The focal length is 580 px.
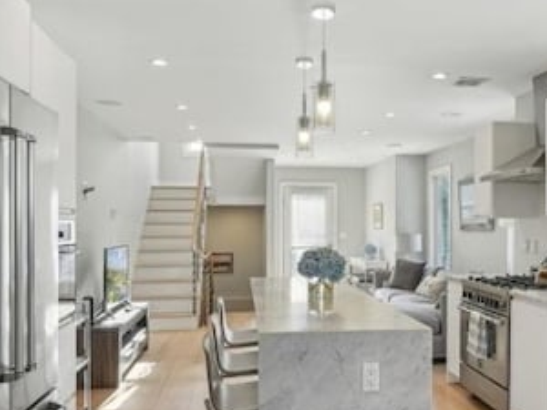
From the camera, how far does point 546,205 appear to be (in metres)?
4.07

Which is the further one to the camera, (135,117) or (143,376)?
(135,117)

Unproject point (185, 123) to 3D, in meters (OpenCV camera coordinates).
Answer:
(-0.99, -0.92, 6.96)

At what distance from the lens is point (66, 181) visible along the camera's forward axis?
327 cm

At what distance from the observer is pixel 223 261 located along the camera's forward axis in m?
11.2

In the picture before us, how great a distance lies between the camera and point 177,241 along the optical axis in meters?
9.40

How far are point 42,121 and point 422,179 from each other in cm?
769

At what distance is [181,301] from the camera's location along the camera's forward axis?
8.32m

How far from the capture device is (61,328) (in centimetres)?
304

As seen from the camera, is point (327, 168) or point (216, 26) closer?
point (216, 26)

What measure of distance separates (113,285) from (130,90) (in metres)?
1.89

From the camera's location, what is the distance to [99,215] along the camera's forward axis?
6.67m

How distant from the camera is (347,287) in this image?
408cm

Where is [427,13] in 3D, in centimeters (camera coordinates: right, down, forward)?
(89, -108, 336)

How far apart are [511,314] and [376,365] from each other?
1.88 m

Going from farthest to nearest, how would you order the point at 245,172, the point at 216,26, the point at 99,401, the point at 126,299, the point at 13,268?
the point at 245,172, the point at 126,299, the point at 99,401, the point at 216,26, the point at 13,268

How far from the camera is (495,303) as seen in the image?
4.04 m

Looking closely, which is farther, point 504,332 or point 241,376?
point 504,332

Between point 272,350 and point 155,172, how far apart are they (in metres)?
8.70

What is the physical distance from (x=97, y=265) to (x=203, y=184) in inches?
104

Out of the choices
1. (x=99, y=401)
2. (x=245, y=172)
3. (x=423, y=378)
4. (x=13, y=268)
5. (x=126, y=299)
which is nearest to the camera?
(x=13, y=268)

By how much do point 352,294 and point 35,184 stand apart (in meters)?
2.00

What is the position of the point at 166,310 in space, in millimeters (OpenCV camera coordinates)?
(-1453, 1485, 8219)
